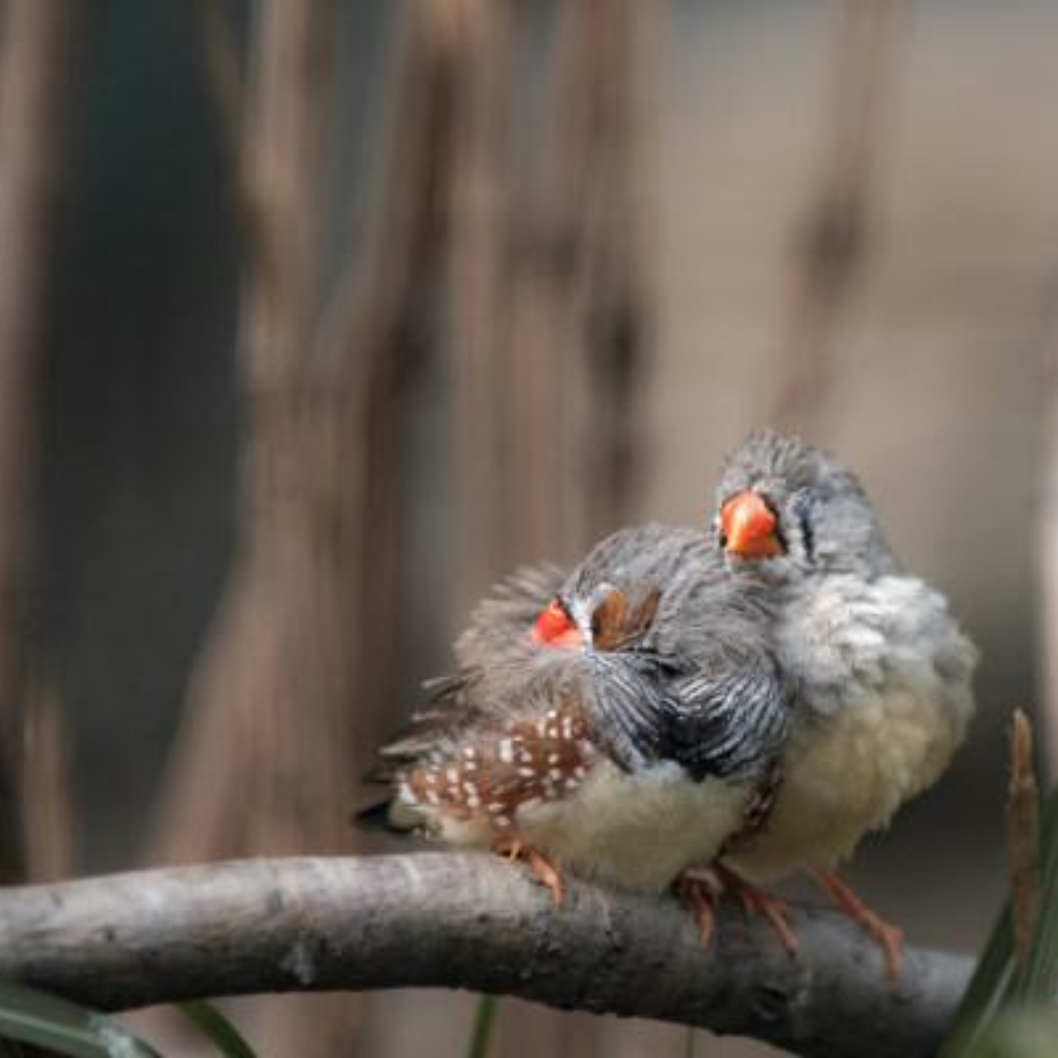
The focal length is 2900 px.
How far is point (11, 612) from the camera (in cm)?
63.6
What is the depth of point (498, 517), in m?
0.62
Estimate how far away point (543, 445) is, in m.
0.61
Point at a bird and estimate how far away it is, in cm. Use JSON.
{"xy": [839, 667], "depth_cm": 51.3}
